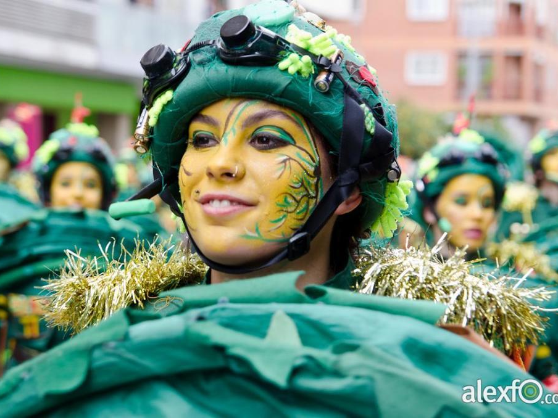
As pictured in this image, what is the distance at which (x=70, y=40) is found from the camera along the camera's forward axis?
69.5ft

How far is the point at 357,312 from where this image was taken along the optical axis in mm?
2017

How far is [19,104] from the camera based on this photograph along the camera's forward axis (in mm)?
20042

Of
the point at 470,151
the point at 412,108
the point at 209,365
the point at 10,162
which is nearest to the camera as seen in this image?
the point at 209,365

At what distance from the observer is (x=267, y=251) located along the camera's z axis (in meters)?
2.63

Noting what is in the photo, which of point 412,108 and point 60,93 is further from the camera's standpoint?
point 412,108

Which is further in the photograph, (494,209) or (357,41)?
(357,41)

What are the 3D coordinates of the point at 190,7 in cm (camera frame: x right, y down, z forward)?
(-234, -533, 2529)

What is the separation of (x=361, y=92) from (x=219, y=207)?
53 cm

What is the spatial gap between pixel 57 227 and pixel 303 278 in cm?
385

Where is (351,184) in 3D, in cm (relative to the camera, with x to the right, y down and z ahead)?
(21, -7, 274)

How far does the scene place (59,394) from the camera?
1.90 metres

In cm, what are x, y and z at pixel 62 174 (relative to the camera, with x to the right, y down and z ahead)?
(-161, -25, 713)

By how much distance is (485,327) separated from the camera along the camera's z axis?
2809 mm

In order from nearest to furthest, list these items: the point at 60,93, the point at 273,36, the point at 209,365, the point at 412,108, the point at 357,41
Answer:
the point at 209,365 → the point at 273,36 → the point at 60,93 → the point at 412,108 → the point at 357,41

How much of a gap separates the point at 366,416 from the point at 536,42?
142 ft

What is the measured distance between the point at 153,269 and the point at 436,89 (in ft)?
132

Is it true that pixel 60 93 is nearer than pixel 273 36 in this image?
No

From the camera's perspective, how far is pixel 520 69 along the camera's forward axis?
42.5 m

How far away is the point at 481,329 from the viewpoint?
2779 mm

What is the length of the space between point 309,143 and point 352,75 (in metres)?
0.23

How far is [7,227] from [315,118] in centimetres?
437

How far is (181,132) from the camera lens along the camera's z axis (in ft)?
9.23
